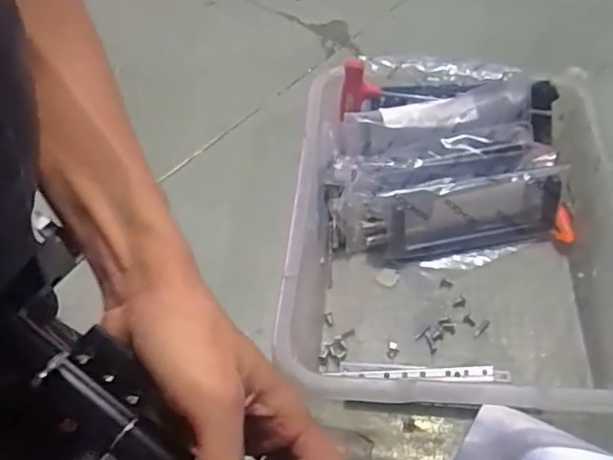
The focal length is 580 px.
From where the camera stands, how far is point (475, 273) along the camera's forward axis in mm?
502

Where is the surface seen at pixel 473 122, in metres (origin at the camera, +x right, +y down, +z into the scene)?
(0.148, -0.095, 0.507)

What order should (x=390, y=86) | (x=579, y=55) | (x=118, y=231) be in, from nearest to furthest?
(x=118, y=231), (x=390, y=86), (x=579, y=55)

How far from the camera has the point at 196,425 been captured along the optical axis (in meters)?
0.231

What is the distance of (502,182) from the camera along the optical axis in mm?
490

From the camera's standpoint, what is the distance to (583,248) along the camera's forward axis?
479 millimetres

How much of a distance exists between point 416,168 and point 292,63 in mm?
285

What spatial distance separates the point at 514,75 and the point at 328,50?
0.858 feet

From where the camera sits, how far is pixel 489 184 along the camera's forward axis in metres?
0.491

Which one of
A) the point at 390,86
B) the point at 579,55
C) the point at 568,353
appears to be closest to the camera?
the point at 568,353

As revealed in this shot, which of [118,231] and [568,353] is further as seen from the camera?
[568,353]

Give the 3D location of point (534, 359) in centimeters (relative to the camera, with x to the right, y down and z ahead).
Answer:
(18.3, 10.3, 44.7)

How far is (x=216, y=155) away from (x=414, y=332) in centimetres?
35.1

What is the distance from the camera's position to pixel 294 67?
69.8 centimetres

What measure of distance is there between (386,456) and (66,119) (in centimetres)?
30.7

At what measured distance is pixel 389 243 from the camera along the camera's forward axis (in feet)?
1.713

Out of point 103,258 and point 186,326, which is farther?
point 103,258

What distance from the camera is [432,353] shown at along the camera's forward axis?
46.1 cm

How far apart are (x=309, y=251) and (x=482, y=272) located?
0.515 ft

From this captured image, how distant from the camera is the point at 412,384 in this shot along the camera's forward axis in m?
0.374

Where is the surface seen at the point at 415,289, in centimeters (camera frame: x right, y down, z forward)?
(9.6, 5.2, 50.0)

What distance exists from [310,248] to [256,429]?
0.223m

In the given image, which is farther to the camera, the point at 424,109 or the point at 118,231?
the point at 424,109
